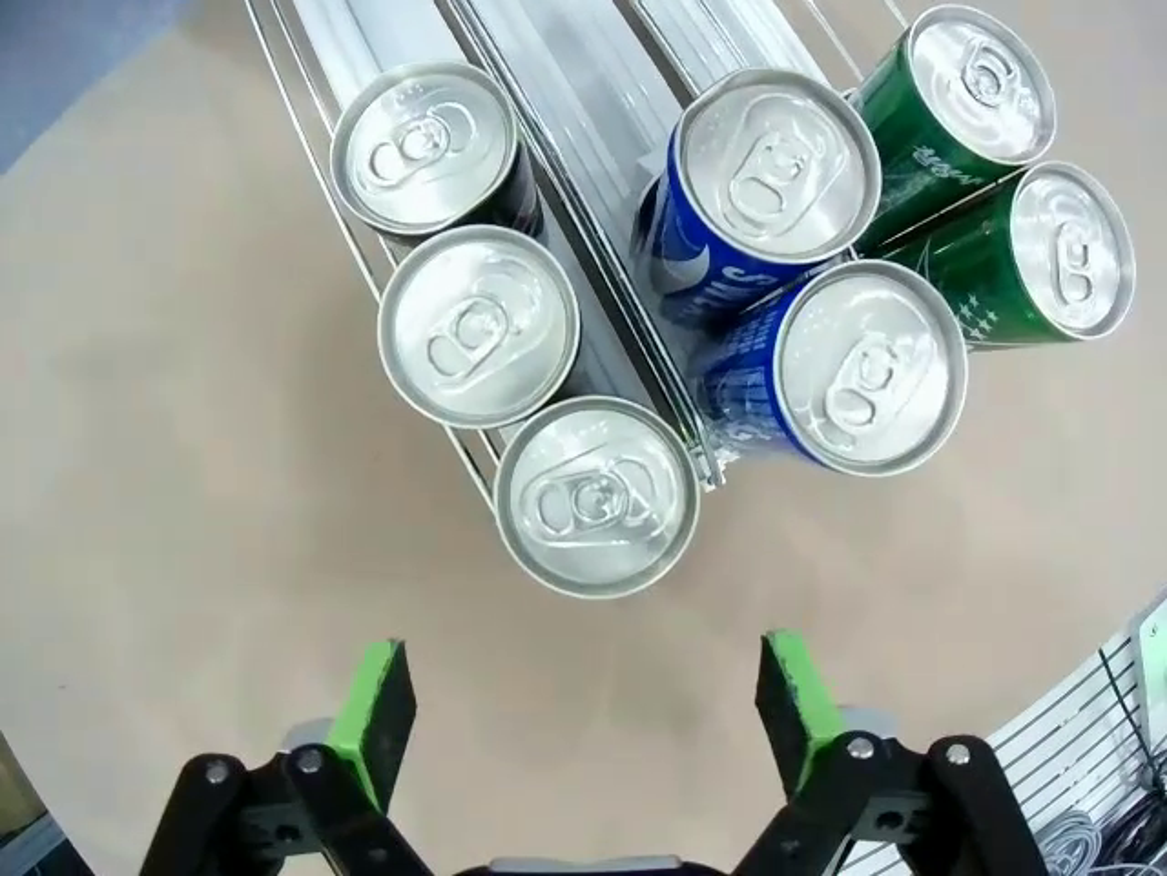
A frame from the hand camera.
> For a 0.09 m opening, is the can at (x=597, y=497) narrow enough?
yes
> If I'm looking through this camera, how far away is the can at (x=597, y=497)?
around 0.165 m
